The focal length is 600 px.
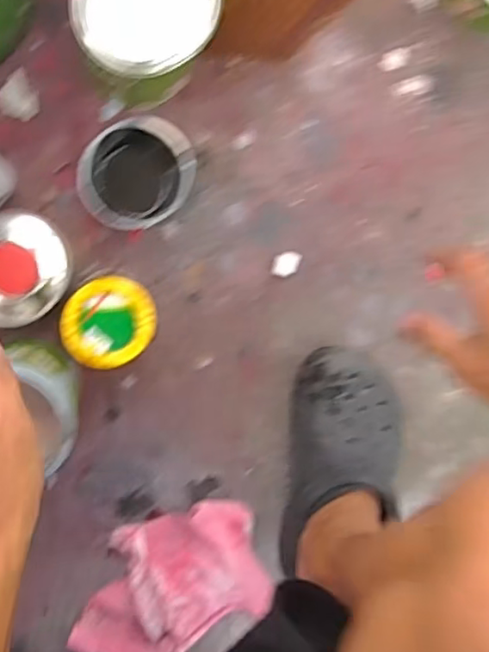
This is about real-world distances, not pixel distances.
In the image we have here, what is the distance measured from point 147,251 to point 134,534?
0.303m

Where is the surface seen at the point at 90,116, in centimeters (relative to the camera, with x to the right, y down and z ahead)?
(-16.0, -21.3, 59.0)

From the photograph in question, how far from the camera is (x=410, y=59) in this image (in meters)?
0.661

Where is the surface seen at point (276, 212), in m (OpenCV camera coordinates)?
(0.027, -0.120, 0.648)

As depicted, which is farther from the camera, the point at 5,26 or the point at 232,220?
the point at 232,220

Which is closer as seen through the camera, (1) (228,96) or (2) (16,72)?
(2) (16,72)

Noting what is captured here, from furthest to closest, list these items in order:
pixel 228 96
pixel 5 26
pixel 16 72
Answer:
pixel 228 96, pixel 16 72, pixel 5 26

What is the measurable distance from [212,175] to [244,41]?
5.26 inches

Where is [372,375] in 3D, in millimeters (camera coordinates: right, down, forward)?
(122, 49, 656)

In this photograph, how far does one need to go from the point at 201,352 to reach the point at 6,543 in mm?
313

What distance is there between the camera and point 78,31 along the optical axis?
46.4cm

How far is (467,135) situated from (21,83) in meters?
0.462

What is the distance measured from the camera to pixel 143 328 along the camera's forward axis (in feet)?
1.725

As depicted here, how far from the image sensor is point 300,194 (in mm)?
651

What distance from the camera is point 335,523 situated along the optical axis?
0.598m

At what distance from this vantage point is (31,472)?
1.267 ft

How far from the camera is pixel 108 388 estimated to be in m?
0.625

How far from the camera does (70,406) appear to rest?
0.494 metres

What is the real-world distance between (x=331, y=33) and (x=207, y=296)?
0.295m

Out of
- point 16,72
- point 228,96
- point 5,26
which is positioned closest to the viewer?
point 5,26

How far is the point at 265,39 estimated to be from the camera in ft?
1.978

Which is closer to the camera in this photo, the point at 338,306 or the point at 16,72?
the point at 16,72

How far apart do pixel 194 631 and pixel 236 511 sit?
131 millimetres
